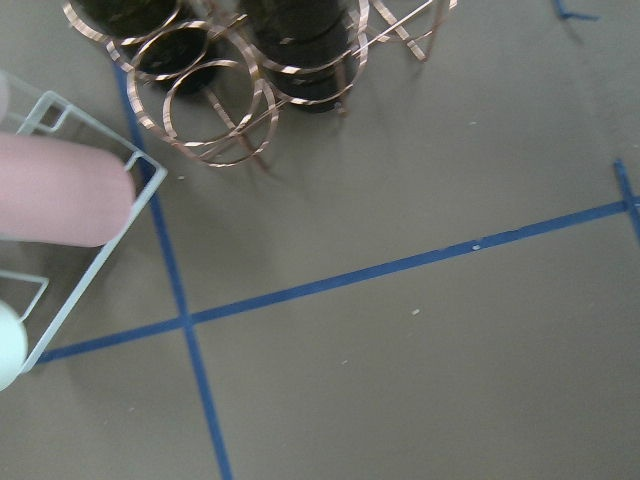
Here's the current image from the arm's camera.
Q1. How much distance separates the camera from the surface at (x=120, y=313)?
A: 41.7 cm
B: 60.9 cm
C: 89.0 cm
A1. A

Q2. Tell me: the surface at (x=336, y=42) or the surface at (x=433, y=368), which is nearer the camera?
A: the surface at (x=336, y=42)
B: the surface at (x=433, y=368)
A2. A

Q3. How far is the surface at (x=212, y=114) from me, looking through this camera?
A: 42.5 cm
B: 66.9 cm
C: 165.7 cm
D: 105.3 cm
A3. A

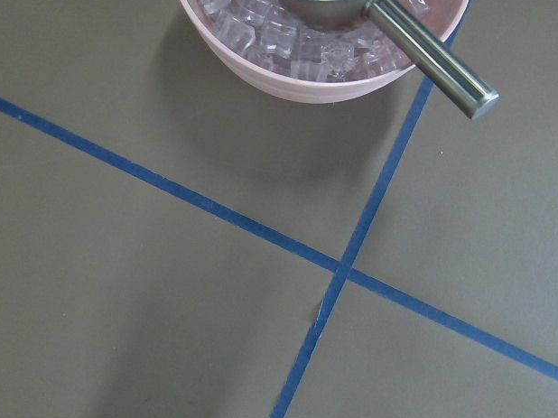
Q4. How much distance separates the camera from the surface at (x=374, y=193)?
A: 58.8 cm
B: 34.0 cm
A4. B

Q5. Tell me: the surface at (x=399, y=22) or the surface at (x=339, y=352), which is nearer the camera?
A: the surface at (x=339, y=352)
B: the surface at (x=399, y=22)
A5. B

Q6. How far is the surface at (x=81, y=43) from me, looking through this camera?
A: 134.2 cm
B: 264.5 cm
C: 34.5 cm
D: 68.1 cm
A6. C

